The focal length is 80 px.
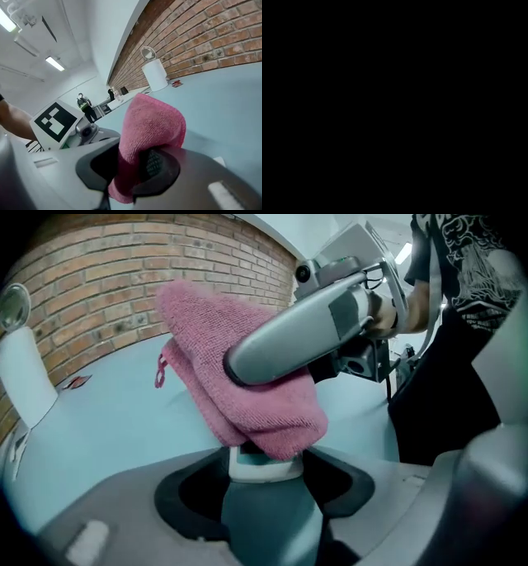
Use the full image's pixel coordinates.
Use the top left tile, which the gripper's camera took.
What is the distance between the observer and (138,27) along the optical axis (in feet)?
1.917

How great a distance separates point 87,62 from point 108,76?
2.244 meters

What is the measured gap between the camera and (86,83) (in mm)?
3447

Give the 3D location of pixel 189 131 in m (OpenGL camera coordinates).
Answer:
(0.133, -0.061, -0.151)

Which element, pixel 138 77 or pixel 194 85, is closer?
pixel 194 85

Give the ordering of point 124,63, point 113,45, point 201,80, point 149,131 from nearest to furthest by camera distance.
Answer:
point 149,131 < point 201,80 < point 113,45 < point 124,63

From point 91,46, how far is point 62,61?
1498 mm

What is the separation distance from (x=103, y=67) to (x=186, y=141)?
8.786 ft

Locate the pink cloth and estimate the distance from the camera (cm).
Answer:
[152, 120], 8.8 cm

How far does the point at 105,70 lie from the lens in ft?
7.244

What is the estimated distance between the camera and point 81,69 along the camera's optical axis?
331.4cm

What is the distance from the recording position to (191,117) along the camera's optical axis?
0.180 meters

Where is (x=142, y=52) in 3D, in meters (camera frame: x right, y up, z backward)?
(0.097, 0.438, -0.573)

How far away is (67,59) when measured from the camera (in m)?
2.434

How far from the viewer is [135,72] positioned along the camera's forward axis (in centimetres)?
115.6

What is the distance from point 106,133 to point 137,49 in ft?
3.230

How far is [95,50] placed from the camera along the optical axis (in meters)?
1.957

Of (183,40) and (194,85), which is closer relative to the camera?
(194,85)
